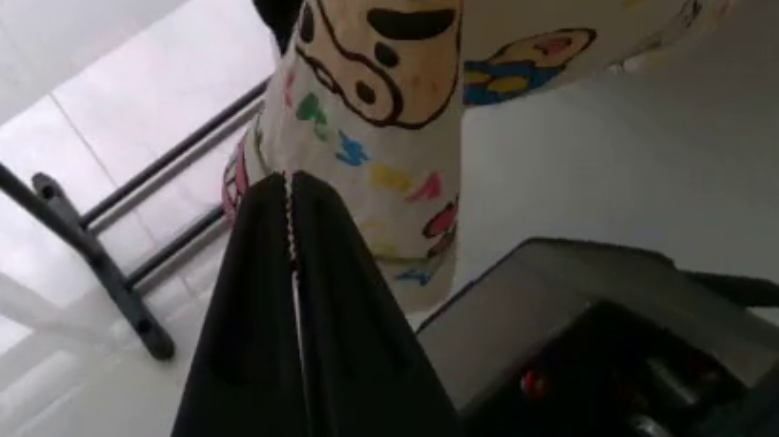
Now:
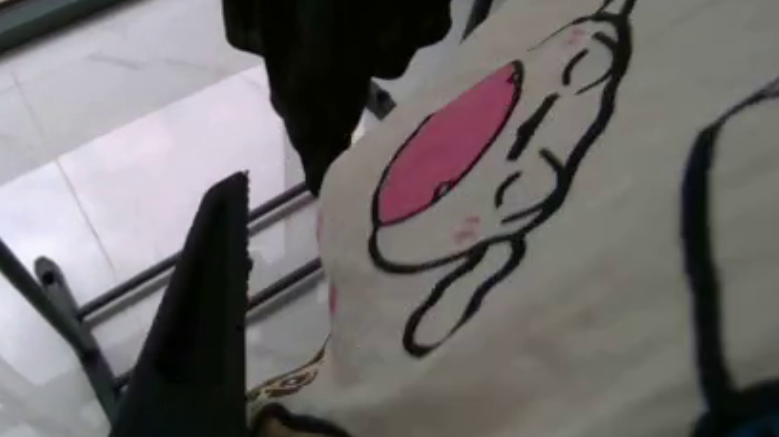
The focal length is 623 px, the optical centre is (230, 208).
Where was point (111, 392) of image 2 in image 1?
[124, 290]
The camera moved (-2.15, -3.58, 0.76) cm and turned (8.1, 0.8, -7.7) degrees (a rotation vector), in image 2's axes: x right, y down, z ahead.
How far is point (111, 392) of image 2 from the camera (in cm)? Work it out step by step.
Match in image 1: (124, 290)
Lens distortion: small
Without the rotation = (124, 290) rotated by (-8.1, -0.8, 7.7) degrees = (96, 366)
Disparity in y = 366 - 392 = -26 px
Pixels from centre = 366 - 208 = 158 px
Depth = (focal length * move down - pixels from centre * move ahead) / disparity = (623 * (-3.58) - 158 * 0.76) / (-26) = (-2230.34 - 120.08) / (-26) = -2350.42 / (-26) = 90.4 cm
